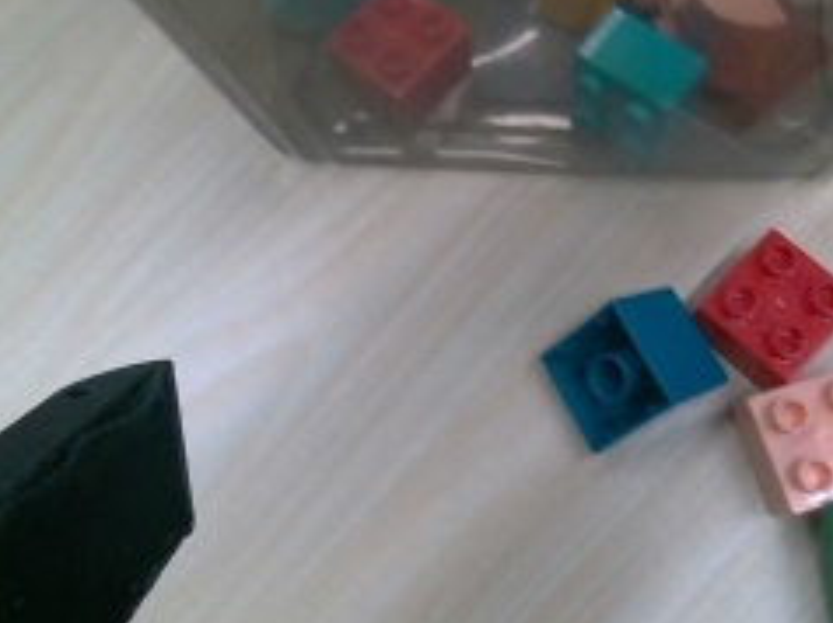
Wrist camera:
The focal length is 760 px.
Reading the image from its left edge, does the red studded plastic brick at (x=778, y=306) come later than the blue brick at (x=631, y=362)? Yes
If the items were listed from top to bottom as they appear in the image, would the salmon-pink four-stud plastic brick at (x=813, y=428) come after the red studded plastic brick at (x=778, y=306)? Yes
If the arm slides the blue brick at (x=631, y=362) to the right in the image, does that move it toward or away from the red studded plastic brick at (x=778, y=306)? Toward
